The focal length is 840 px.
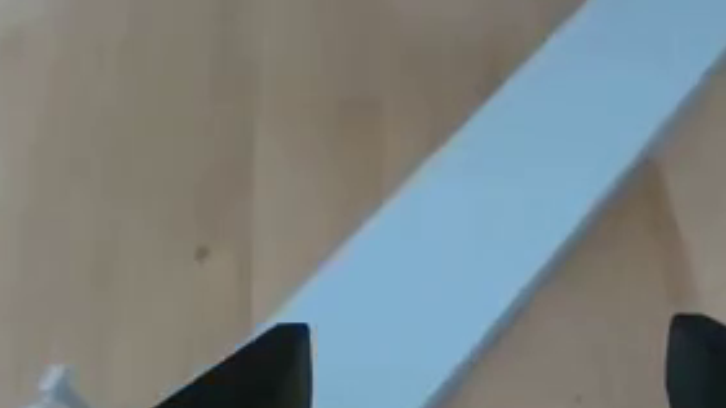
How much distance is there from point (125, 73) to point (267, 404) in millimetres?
252

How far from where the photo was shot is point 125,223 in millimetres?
272

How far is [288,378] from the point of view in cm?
8.9

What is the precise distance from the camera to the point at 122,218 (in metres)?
0.27

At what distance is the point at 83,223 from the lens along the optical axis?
10.79 inches

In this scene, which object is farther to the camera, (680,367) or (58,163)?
(58,163)

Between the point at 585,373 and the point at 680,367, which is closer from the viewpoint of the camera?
the point at 680,367

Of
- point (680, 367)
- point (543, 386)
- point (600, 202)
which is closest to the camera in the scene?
point (680, 367)

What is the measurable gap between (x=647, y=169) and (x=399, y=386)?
0.356 ft

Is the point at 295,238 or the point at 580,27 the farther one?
the point at 580,27

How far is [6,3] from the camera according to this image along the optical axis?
0.34 meters

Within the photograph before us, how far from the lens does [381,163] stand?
0.904 ft

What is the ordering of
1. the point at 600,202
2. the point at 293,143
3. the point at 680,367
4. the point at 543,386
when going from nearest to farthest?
the point at 680,367 < the point at 543,386 < the point at 600,202 < the point at 293,143

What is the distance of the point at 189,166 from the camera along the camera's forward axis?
283mm

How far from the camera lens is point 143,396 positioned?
23.7cm

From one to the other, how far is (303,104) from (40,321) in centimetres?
11.1

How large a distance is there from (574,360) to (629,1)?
143 mm

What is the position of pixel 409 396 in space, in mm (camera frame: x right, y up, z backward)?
(13, -51, -222)

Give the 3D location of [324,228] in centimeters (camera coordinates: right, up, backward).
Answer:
(-1.2, -0.8, -26.3)

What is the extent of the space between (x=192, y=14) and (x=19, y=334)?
5.49 inches

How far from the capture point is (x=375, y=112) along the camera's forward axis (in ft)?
0.95

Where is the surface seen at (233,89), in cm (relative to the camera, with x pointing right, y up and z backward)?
(-4.5, 4.1, -30.2)

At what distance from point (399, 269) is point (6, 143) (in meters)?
0.15
